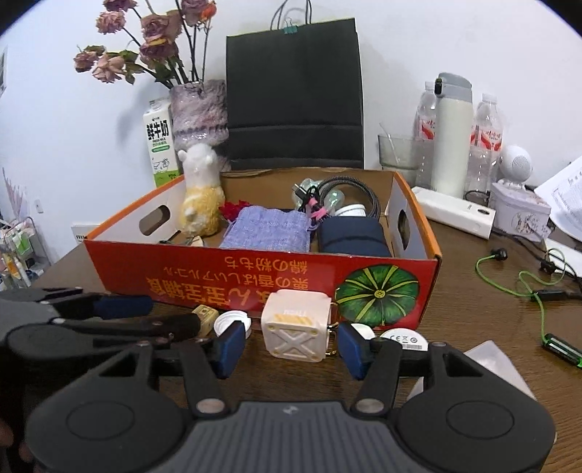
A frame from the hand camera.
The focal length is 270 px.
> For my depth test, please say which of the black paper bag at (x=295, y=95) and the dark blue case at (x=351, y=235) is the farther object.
The black paper bag
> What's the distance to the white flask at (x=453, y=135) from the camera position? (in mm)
Approximately 336 mm
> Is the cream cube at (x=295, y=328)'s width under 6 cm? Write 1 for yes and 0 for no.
1
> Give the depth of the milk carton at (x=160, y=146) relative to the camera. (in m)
Approximately 0.530 m
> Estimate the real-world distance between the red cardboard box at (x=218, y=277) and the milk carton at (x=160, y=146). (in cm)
Approximately 49.9 cm
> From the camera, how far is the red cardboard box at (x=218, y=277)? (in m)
Approximately 0.199 m
